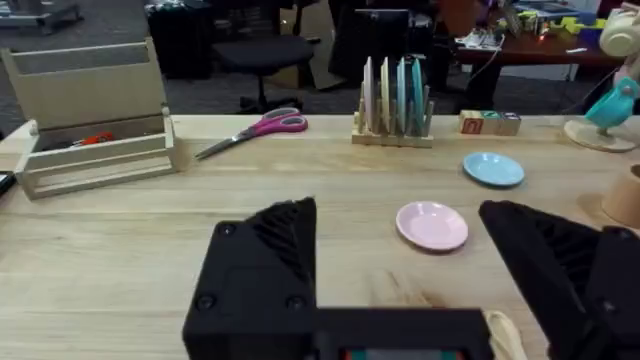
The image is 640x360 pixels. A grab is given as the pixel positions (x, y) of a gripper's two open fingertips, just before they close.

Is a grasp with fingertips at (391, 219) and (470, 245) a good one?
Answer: Yes

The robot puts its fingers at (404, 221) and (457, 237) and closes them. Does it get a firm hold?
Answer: No

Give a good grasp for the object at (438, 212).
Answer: [[391, 218], [471, 240]]

